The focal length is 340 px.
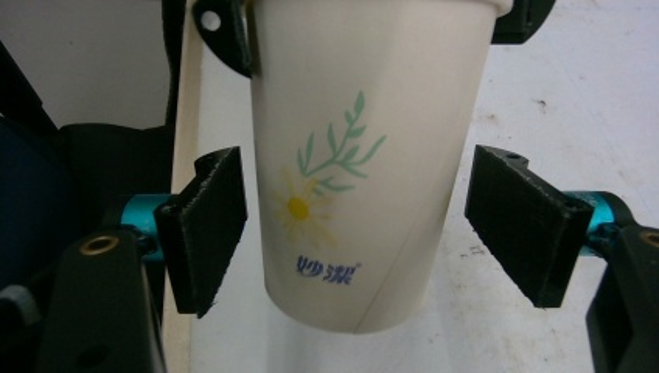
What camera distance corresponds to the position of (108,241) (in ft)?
0.21

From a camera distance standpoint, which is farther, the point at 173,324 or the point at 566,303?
the point at 566,303

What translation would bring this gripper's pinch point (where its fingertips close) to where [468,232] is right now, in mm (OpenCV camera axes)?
(76, 22, 94)

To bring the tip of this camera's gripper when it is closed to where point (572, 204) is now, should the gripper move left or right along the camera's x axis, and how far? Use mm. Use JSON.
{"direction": "right", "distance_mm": 40}

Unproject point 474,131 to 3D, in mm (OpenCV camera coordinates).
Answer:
(105, -39, 244)

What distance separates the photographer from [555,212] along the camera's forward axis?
68 millimetres

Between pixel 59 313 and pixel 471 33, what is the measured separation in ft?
0.30

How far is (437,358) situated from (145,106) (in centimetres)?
99.7

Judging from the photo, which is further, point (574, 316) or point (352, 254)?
point (574, 316)

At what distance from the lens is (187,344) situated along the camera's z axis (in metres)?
0.16

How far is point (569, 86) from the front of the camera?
279 millimetres

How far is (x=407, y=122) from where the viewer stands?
7.0 centimetres

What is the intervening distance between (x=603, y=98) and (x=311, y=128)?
0.32 metres

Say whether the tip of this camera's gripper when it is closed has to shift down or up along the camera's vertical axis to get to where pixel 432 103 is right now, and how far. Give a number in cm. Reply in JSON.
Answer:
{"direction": "up", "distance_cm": 2.4}

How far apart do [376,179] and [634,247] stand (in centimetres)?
4.8

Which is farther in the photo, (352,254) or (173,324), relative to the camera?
(173,324)

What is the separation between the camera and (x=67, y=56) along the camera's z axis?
3.238 ft

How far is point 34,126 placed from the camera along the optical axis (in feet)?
1.40

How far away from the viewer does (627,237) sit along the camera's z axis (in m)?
0.06

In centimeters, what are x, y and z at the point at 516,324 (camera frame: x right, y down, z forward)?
(10.3, 7.6, 18.5)

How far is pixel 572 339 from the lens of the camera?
0.18 metres

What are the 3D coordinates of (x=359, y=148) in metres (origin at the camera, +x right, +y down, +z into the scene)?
(0.006, -0.008, 0.070)

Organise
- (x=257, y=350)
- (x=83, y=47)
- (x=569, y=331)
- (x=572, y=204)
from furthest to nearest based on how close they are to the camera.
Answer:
1. (x=83, y=47)
2. (x=569, y=331)
3. (x=257, y=350)
4. (x=572, y=204)

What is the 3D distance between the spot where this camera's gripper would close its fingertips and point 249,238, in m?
0.10

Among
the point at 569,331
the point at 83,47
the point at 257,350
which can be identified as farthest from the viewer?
the point at 83,47

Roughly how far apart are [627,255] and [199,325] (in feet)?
0.55

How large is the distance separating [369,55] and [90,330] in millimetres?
63
